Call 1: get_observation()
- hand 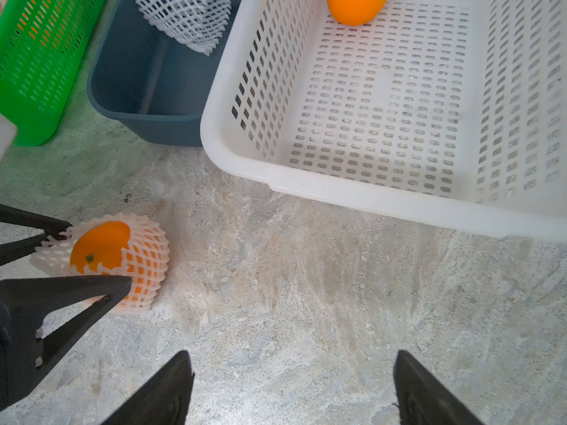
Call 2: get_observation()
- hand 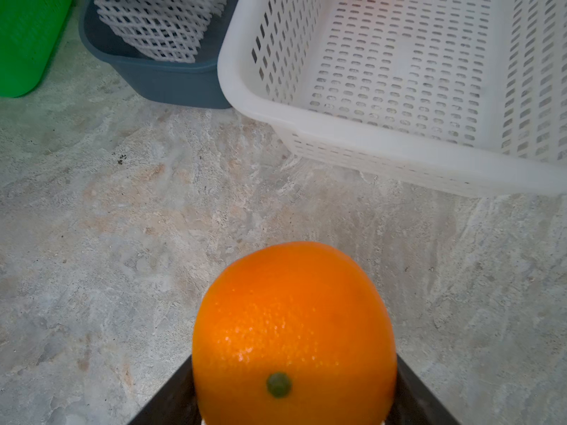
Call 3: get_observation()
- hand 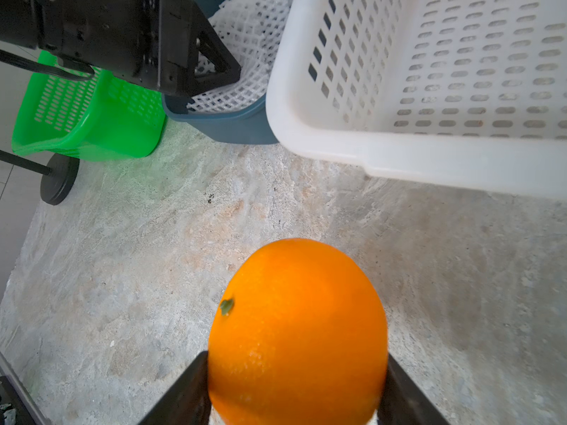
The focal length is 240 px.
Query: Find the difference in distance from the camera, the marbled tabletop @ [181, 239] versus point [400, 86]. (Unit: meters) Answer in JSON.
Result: {"result_m": 0.096}
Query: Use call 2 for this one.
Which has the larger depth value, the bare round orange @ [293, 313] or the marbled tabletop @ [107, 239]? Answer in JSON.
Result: {"result": "marbled tabletop"}
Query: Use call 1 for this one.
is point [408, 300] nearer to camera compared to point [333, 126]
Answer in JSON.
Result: {"result": true}
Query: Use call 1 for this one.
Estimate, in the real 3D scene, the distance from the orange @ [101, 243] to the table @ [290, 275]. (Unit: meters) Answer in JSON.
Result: {"result_m": 0.180}
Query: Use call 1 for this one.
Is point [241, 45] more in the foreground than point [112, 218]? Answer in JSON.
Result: {"result": true}
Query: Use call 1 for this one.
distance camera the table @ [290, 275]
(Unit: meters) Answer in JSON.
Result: {"result_m": 0.243}
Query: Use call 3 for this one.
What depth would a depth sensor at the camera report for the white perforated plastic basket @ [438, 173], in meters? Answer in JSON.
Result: {"result_m": 0.086}
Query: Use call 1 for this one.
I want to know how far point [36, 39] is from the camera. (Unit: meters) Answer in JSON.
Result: {"result_m": 0.299}
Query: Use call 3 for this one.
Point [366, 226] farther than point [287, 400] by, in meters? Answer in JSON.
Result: {"result_m": 0.127}
